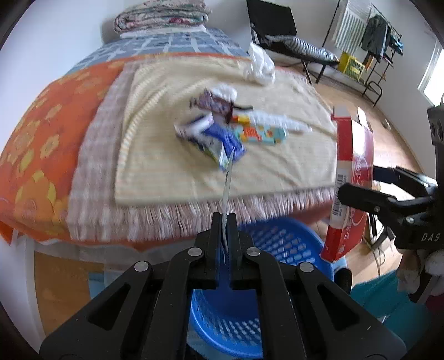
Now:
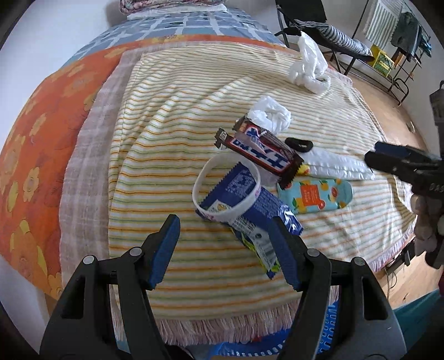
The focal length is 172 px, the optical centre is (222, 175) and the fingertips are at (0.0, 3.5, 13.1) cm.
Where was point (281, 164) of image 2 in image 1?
[224, 109]
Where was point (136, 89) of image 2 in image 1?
[139, 86]
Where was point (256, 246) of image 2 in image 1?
[211, 149]
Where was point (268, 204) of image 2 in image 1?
[218, 130]
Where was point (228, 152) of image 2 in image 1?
[196, 108]
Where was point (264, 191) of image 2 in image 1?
[216, 124]
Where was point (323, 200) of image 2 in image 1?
[260, 135]
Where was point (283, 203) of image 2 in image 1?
[228, 131]
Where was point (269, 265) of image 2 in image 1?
[220, 160]
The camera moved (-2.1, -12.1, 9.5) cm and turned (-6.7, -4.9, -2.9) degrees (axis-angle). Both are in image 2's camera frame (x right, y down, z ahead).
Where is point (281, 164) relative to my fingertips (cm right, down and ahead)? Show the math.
Same point in image 1: (224, 109)
Lens distortion: small
Without the rotation = (224, 109) rotated by (6.7, 4.9, 2.9) degrees = (243, 85)
Shift in y = 85 - 164 = -79 px
Pixels from centre = 85 - 175 = -90 px
Depth = (focal length * move down - pixels from centre * move ahead) / shift = (172 * (-12.1) - (-90) * 9.5) / (-79) = (-2081.2 - (-855)) / (-79) = -1226.2 / (-79) = 15.5 cm
Right of the camera ~ 5.5 cm
Down from the camera ~ -1.0 cm
Offset = (right, down, depth) - fingertips = (5.5, -1.0, 15.5) - (0.0, 3.5, 13.1) = (5.5, -4.5, 2.4) cm
Between the fingers? no
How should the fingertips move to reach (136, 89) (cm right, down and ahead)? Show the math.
Same point in image 1: (139, 86)
Lens distortion: too large to triangulate
Depth ~ 21.5 cm
Right of the camera ~ -13.1 cm
Down from the camera ~ -13.1 cm
Offset = (right, down, depth) - fingertips = (-13.1, -13.1, 21.5) - (0.0, 3.5, 13.1) = (-13.1, -16.6, 8.4) cm
Between the fingers? no
